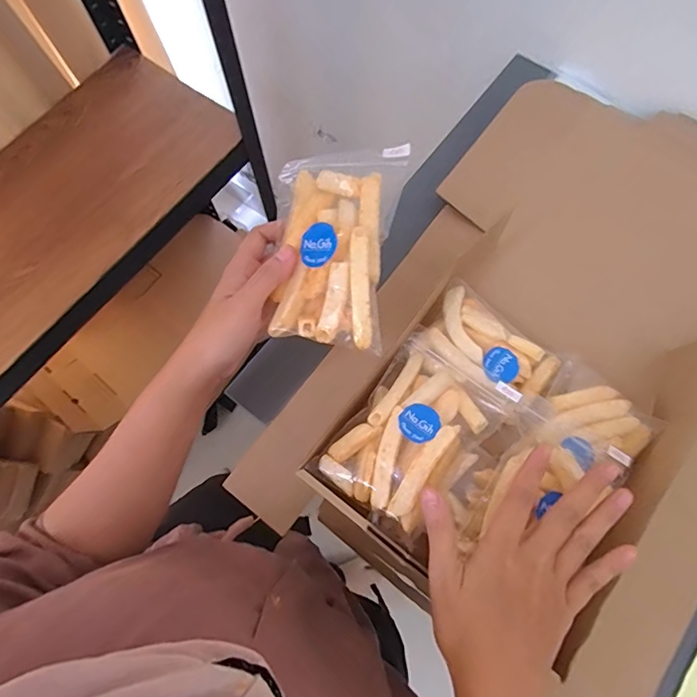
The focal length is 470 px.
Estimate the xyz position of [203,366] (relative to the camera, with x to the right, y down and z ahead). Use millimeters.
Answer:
(-94, 11, 305)

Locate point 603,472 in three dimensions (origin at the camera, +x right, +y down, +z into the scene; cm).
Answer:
(16.3, 8.0, 30.3)

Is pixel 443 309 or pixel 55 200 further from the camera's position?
pixel 55 200

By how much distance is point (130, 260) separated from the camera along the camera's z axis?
0.720 m

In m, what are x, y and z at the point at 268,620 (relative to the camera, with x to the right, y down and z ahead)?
(-0.047, 0.160, 0.278)

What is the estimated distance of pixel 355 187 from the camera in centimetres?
31.0

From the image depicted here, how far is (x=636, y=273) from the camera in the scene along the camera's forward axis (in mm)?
446

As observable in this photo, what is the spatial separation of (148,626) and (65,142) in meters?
0.831

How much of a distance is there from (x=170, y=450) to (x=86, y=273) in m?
0.468

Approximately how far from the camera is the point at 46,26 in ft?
2.521

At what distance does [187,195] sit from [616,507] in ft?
2.297

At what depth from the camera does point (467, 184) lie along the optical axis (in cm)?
46.7

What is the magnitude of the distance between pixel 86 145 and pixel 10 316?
314 millimetres

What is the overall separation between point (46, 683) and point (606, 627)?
38.3cm

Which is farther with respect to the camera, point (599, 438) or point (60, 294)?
point (60, 294)

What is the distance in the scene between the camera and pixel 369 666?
1.002 ft

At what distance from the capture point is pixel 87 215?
0.740m

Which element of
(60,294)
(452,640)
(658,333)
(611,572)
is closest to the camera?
(452,640)

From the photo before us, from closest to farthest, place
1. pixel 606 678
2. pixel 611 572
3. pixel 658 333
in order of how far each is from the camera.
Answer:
pixel 611 572, pixel 606 678, pixel 658 333

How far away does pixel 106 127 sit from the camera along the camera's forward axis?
801mm

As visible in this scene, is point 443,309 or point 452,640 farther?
point 443,309

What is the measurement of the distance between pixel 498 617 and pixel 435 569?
0.041 m

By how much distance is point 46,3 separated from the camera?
744 mm
